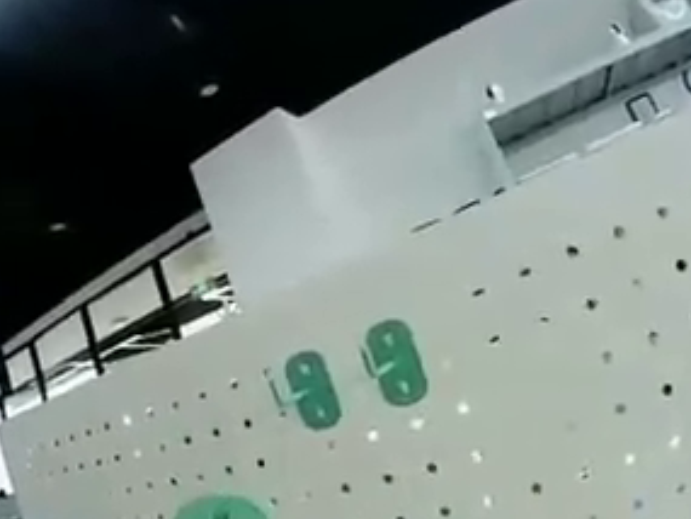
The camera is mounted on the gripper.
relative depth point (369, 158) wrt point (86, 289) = -136 cm.
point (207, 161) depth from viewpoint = 315 cm.
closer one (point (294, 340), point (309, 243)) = Point (294, 340).
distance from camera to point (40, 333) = 449 cm.
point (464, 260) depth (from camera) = 25 cm.
